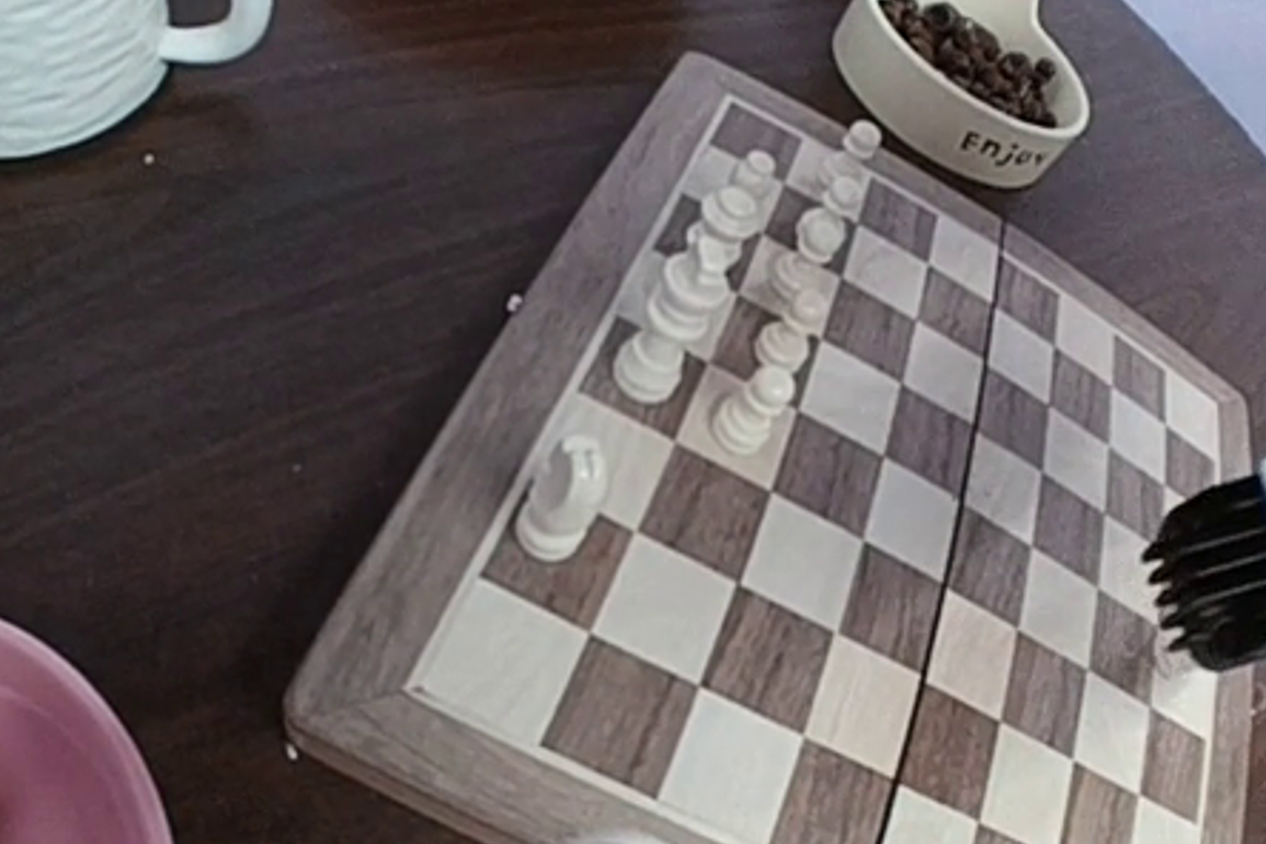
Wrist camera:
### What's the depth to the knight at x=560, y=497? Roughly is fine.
I'd say 21 centimetres.

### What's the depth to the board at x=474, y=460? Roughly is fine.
I'd say 24 centimetres.

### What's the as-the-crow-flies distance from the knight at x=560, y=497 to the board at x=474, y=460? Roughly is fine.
Best guess: 4 centimetres.

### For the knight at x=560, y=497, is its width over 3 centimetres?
no

